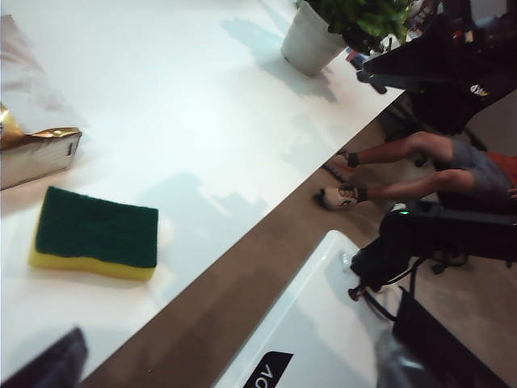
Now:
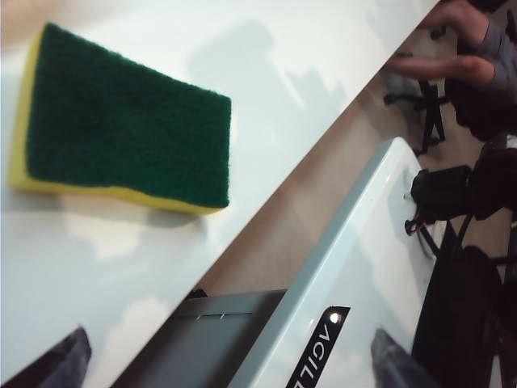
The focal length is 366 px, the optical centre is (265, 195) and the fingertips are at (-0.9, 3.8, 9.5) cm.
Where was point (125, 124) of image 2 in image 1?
[89, 227]
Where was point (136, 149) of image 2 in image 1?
[96, 239]
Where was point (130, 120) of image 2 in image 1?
[93, 225]
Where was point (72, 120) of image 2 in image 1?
[60, 226]
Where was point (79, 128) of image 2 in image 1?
[63, 229]
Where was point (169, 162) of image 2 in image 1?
[115, 244]
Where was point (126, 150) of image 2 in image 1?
[90, 239]
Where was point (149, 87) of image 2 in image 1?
[105, 209]
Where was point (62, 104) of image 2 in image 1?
[55, 219]
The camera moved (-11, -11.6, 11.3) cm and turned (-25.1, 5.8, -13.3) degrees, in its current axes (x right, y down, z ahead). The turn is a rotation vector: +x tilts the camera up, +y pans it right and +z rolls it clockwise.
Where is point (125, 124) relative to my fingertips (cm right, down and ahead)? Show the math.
In image 1: (89, 227)
Lens distortion: small
With the camera's turn undone = (89, 227) rotated by (25.1, -5.8, 13.3) degrees = (39, 5)
Disparity in y = 5 - 124 = -119 px
Pixels from centre = 5 - 195 = -190 px
Depth = (focal length · move down - pixels from centre · move ahead) / disparity = (366 · (-11.6) - (-190) · 11.3) / (-119) = (-4245.6 - (-2147)) / (-119) = -2098.6 / (-119) = 17.6 cm
Right of the camera = (x - centre x) · depth / focal length = (125 - 265) · 17.6 / 366 = -6.7 cm
Down from the camera = (y - centre y) · depth / focal length = (124 - 195) · 17.6 / 366 = -3.4 cm
From the fingertips = (right, down, depth) - fingertips = (-6.7, -3.4, 17.6) - (-0.9, 3.8, 9.5) = (-5.8, -7.2, 8.1) cm
Between the fingers? no
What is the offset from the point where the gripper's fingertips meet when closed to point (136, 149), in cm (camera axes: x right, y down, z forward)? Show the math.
In image 1: (96, 239)
Lens distortion: small
With the camera's turn undone = (96, 239) rotated by (25.1, -5.8, 13.3) degrees = (48, 22)
Disparity in y = 22 - 149 = -127 px
Pixels from centre = 22 - 195 = -173 px
Depth = (focal length · move down - pixels from centre · move ahead) / disparity = (366 · (-11.6) - (-173) · 11.3) / (-127) = (-4245.6 - (-1954.9)) / (-127) = -2290.7 / (-127) = 18.0 cm
Right of the camera = (x - centre x) · depth / focal length = (136 - 265) · 18.0 / 366 = -6.3 cm
Down from the camera = (y - centre y) · depth / focal length = (149 - 195) · 18.0 / 366 = -2.3 cm
From the fingertips = (right, down, depth) - fingertips = (-6.3, -2.3, 18.0) - (-0.9, 3.8, 9.5) = (-5.4, -6.1, 8.5) cm
Between the fingers? no
